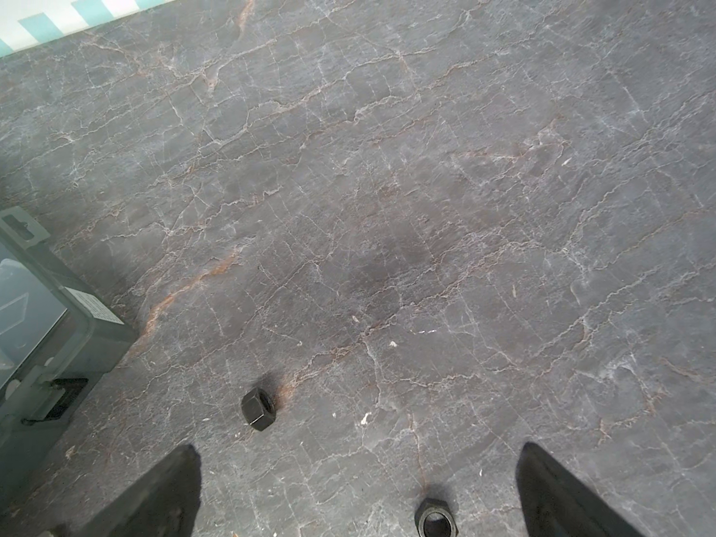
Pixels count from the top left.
By how much should the gripper move forward to bring its tips level with the black nut at (257, 404)? Measure in cm. Number only.
8.3

The gripper needs to line up with the black nut at (257, 404); what side-to-side move does that take? Measure in cm. Number only. Count right as positive.
-5.8

